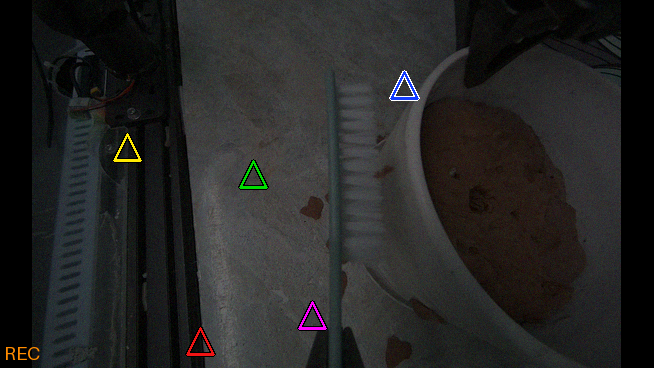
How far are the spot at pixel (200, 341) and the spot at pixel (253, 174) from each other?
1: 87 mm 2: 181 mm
2
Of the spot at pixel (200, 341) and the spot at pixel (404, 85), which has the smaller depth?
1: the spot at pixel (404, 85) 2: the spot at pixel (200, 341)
2
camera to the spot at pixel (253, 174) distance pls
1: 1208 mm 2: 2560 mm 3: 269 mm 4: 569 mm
3
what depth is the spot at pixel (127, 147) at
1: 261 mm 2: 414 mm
1
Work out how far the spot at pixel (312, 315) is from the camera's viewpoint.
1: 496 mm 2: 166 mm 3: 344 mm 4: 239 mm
4
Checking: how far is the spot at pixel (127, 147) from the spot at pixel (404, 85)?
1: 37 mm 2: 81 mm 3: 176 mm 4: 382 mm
4
